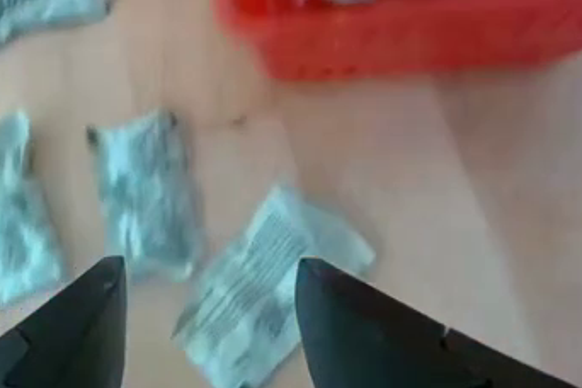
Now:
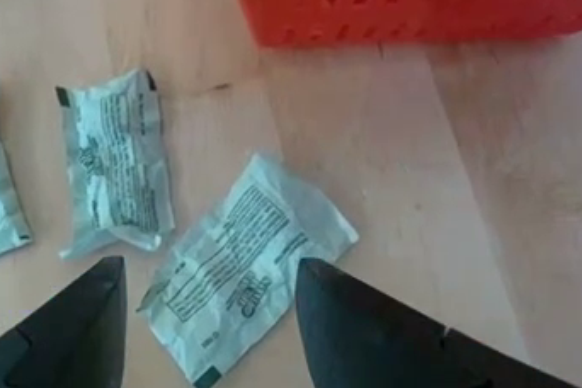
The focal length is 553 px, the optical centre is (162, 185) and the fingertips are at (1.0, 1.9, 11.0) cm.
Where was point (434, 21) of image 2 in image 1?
[436, 55]
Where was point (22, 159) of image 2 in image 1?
[58, 195]
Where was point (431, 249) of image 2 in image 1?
[442, 265]
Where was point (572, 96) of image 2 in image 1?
[570, 113]
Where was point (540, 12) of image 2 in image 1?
[534, 43]
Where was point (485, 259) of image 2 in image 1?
[493, 272]
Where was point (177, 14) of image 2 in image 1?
[194, 52]
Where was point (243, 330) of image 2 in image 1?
[272, 348]
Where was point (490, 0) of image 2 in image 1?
[486, 36]
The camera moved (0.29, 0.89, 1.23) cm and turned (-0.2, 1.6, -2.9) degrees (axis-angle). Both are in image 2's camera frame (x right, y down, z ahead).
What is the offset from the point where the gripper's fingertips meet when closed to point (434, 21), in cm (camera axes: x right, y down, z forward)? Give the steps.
Same point in image 1: (436, 55)
Lens distortion: small
Corrected for the turn = (436, 55) rotated by (0.2, -1.6, 2.9) degrees = (423, 68)
Disparity in y = 68 - 21 = 47 px
Pixels from centre = 68 - 185 = -117 px
Depth = (focal length * move down - pixels from centre * move ahead) / disparity = (553 * 0.89 - (-117) * 1.23) / 47 = (492.17 - (-143.91)) / 47 = 636.08 / 47 = 13.5 cm
Right of the camera = (x - centre x) * depth / focal length = (434 - 162) * 13.5 / 553 = 6.6 cm
Down from the camera = (y - centre y) * depth / focal length = (21 - 185) * 13.5 / 553 = -4.0 cm
From the fingertips = (right, down, depth) - fingertips = (6.6, -4.0, 13.5) - (1.0, 1.9, 11.0) = (5.6, -5.9, 2.5) cm
Between the fingers? no
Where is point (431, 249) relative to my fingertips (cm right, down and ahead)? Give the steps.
Same point in image 1: (442, 265)
Lens distortion: small
Corrected for the turn = (442, 265) rotated by (0.2, -1.6, 2.9) degrees = (418, 275)
Disparity in y = 275 - 249 = 26 px
Pixels from centre = 275 - 185 = 90 px
Depth = (focal length * move down - pixels from centre * move ahead) / disparity = (553 * 0.89 - 90 * 1.23) / 26 = (492.17 - 110.7) / 26 = 381.47 / 26 = 14.7 cm
Right of the camera = (x - centre x) * depth / focal length = (431 - 162) * 14.7 / 553 = 7.2 cm
Down from the camera = (y - centre y) * depth / focal length = (249 - 185) * 14.7 / 553 = 1.7 cm
From the fingertips = (right, down, depth) - fingertips = (7.2, 1.7, 14.7) - (1.0, 1.9, 11.0) = (6.2, -0.2, 3.7) cm
Between the fingers? no
